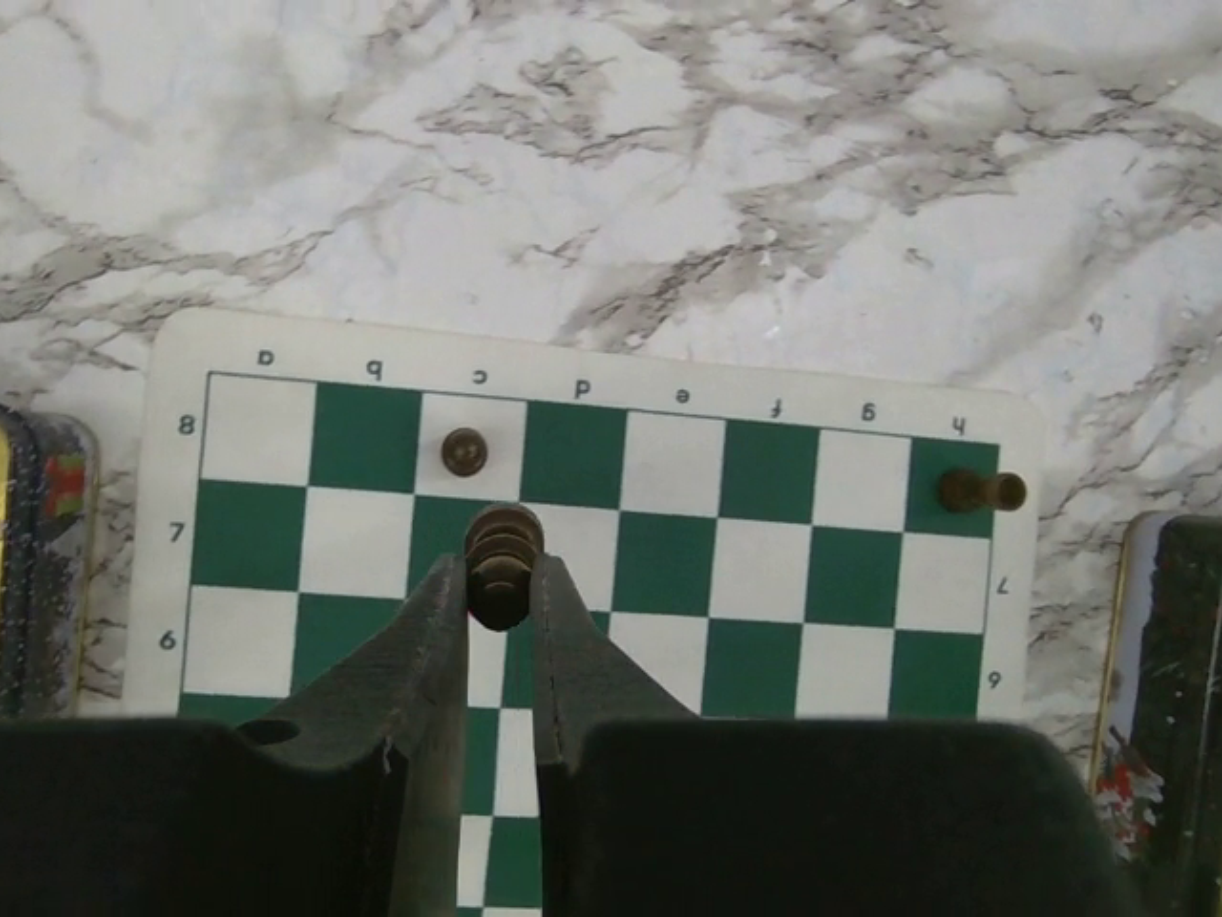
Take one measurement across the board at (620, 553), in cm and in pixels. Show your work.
True span ≈ 33.2 cm
Endpoints: (138, 507), (1025, 592)
Span in the image = √((1025 - 138)² + (592 - 507)²) = 891 px
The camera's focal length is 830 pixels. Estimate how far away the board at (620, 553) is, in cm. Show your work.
Distance = focal length · true span / span in the image = 830 · 33.2 / 891 = 30.9 cm
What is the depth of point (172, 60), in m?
0.29
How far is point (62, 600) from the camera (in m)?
0.26
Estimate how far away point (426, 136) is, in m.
0.30
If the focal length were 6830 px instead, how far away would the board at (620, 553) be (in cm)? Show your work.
Distance = focal length · true span / span in the image = 6830 · 33.2 / 891 = 254.5 cm
